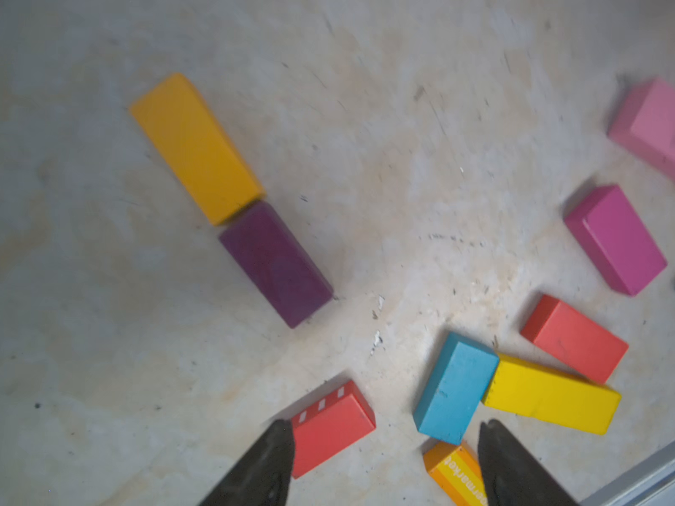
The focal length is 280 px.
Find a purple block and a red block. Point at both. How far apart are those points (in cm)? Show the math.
Purple block: pixel (275, 263), depth ~ 14.6 cm
Red block: pixel (332, 427), depth ~ 16.5 cm
Offset in the image plane ~ 9.3 cm
Depth offset = 16.5 - 14.6 = 1.9 cm
Distance = sqrt(offset in the image plane**2 + depth offset**2) = sqrt(9.3**2 + 1.9**2) = 9.5 cm
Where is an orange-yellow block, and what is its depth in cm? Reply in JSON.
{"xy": [196, 149], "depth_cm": 13.2}
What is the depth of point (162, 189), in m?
0.15
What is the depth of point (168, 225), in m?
0.15
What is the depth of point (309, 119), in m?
0.15
